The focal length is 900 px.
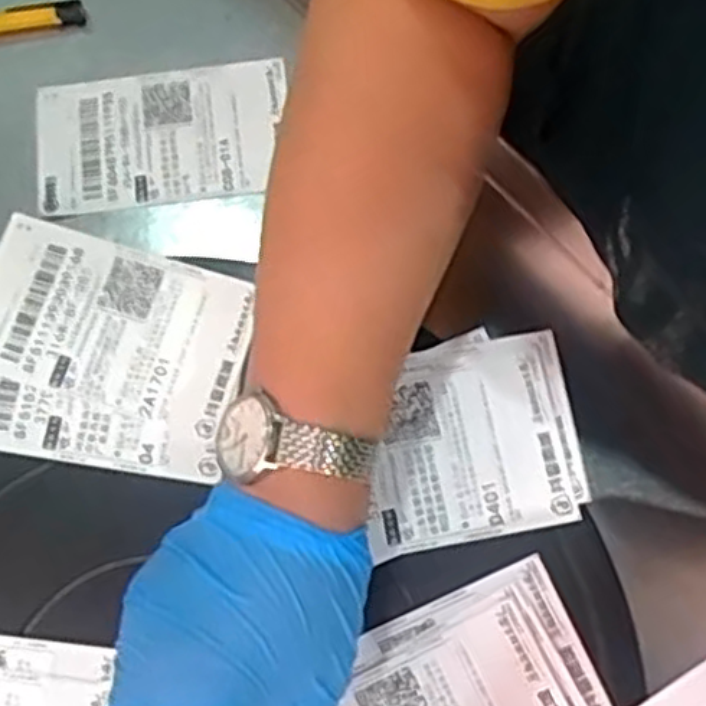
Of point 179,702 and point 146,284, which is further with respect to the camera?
point 146,284

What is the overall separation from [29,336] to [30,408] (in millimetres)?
34

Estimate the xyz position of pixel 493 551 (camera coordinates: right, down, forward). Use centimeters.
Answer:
(5.9, 8.3, 38.5)

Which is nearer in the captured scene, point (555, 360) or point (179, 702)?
point (179, 702)

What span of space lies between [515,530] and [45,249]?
25.2 cm

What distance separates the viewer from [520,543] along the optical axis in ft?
1.264

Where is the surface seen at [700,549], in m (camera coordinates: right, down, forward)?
(0.163, 0.092, 0.432)

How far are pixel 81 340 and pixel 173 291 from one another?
4.8 centimetres

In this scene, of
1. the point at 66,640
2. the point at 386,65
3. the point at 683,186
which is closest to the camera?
the point at 683,186

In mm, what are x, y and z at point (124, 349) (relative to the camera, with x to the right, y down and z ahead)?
(-105, -2, 411)

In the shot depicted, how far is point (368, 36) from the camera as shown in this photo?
31.5cm

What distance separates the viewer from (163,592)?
11.80 inches

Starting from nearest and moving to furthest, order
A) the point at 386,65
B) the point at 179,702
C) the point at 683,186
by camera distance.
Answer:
the point at 683,186 < the point at 179,702 < the point at 386,65

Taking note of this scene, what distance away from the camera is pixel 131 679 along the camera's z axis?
0.290 meters

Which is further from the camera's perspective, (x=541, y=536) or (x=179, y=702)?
(x=541, y=536)

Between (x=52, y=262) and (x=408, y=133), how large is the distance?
19.8 cm

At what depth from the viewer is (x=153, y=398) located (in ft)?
1.331

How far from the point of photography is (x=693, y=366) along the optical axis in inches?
10.86

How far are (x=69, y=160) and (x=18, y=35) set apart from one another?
0.291 ft

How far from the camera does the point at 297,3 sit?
481 millimetres

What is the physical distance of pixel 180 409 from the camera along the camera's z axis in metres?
0.404

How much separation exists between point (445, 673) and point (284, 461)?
0.134 metres

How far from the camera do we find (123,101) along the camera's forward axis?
0.468 meters
